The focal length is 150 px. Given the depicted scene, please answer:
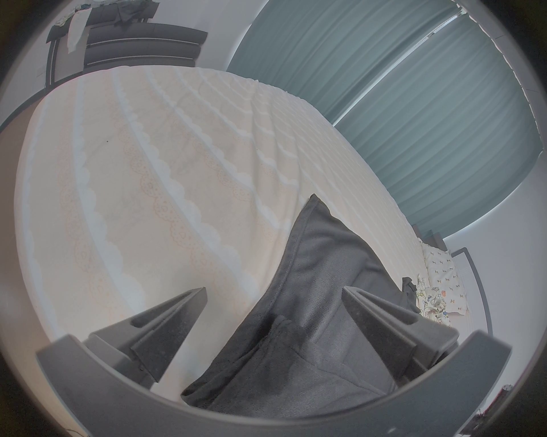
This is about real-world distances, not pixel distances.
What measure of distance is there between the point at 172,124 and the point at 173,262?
18.8 centimetres

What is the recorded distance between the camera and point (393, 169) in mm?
1151

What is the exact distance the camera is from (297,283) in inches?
5.56

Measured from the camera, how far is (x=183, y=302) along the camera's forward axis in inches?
2.66

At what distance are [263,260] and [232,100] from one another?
0.375 meters

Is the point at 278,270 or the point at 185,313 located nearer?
the point at 185,313

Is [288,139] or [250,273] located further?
[288,139]

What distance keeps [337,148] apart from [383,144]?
38.05 inches

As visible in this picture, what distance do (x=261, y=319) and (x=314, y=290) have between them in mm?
69

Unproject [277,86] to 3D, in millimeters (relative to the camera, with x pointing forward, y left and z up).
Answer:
(1258, -45, 1421)

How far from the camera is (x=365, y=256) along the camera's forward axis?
0.242 metres

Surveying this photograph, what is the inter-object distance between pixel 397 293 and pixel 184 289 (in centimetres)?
44.8

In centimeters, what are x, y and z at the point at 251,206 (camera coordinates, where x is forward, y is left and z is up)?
(16.3, 2.4, 1.3)

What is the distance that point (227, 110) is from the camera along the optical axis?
254mm

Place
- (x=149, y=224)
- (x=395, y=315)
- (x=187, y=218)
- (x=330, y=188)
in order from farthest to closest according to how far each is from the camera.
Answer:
(x=330, y=188) → (x=187, y=218) → (x=149, y=224) → (x=395, y=315)

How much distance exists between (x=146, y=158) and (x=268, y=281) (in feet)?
0.587

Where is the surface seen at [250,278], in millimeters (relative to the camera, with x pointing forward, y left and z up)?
(127, 20, -54)

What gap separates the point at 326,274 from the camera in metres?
0.167

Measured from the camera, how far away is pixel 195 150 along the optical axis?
0.162 metres

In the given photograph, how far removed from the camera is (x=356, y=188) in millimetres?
445

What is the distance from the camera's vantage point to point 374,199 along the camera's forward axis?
53.9cm

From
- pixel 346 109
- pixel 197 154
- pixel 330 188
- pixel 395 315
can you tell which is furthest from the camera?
pixel 346 109

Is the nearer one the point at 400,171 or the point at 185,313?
the point at 185,313
